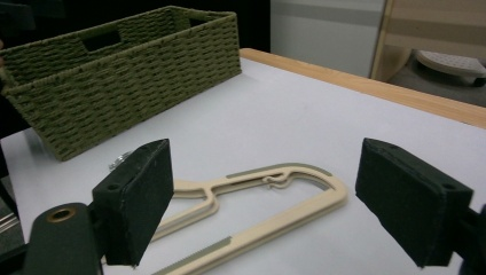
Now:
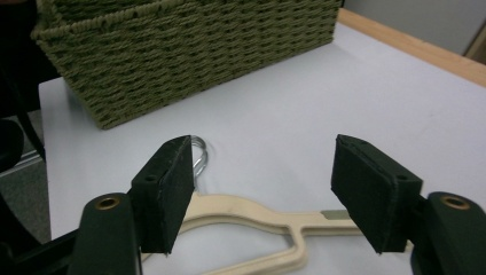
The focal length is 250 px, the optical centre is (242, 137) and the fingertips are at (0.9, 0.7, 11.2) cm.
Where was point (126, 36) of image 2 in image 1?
[75, 85]
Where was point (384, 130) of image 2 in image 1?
[275, 122]
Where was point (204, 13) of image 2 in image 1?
[133, 63]
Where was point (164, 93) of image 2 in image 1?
[111, 125]
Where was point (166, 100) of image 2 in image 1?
[114, 131]
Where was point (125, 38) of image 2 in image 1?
[74, 87]
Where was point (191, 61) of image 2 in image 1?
[129, 98]
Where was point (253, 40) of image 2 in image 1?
[176, 78]
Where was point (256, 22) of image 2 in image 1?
[175, 65]
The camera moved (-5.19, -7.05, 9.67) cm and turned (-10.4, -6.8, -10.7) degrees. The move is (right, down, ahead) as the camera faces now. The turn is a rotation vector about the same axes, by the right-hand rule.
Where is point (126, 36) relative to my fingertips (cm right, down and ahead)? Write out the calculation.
Same point in image 1: (75, 85)
Lens distortion: small
Without the rotation = (75, 85) rotated by (10.4, 6.8, 10.7) degrees = (122, 13)
Disparity in y = 13 − 36 = -23 px
Pixels from centre = 13 − 137 = -124 px
Depth = (focal length × move down − pixels from centre × move ahead) / disparity = (250 × (-7.05) − (-124) × 9.67) / (-23) = (-1762.5 − (-1199.08)) / (-23) = -563.42 / (-23) = 24.5 cm
Right of the camera ≈ -11.5 cm
Down from the camera ≈ -10.0 cm
Offset = (right, down, depth) − fingertips = (-11.5, -10.0, 24.5) − (0.9, 0.7, 11.2) = (-12.4, -10.7, 13.3) cm
Between the fingers? no
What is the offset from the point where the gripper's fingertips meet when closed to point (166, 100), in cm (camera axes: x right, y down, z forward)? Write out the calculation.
Same point in image 1: (114, 131)
Lens distortion: small
Without the rotation = (114, 131) rotated by (10.4, 6.8, 10.7) degrees = (154, 66)
Disparity in y = 66 − 100 = -34 px
Pixels from centre = 66 − 137 = -71 px
Depth = (focal length × move down − pixels from centre × move ahead) / disparity = (250 × (-7.05) − (-71) × 9.67) / (-34) = (-1762.5 − (-686.57)) / (-34) = -1075.93 / (-34) = 31.6 cm
Right of the camera = (x − centre x) × depth / focal length = (166 − 242) × 31.6 / 250 = -9.6 cm
Down from the camera = (y − centre y) × depth / focal length = (100 − 137) × 31.6 / 250 = -4.7 cm
Offset = (right, down, depth) − fingertips = (-9.6, -4.7, 31.6) − (0.9, 0.7, 11.2) = (-10.5, -5.4, 20.4) cm
Between the fingers? no
